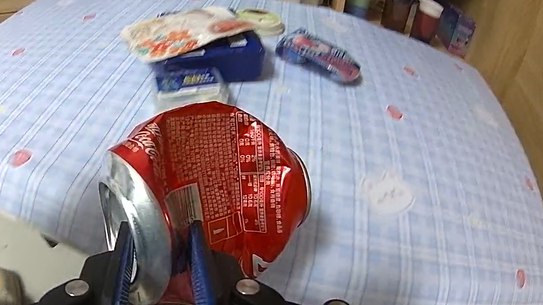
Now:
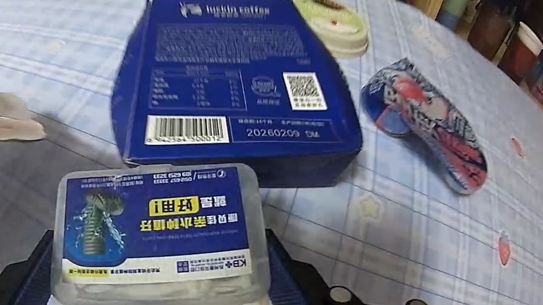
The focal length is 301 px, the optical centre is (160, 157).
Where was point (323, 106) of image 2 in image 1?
[245, 45]
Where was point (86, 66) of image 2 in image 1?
[125, 52]
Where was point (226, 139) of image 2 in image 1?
[203, 55]
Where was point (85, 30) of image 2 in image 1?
[118, 37]
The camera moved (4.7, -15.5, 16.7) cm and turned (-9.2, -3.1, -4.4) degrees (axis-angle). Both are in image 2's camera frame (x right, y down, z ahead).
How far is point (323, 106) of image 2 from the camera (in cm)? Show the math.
Same point in image 1: (245, 45)
Lens distortion: too large to triangulate
Depth by eye ≈ 14.3 cm
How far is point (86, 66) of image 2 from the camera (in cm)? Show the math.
Same point in image 1: (125, 52)
Lens distortion: too large to triangulate
Depth by eye ≈ 24.0 cm
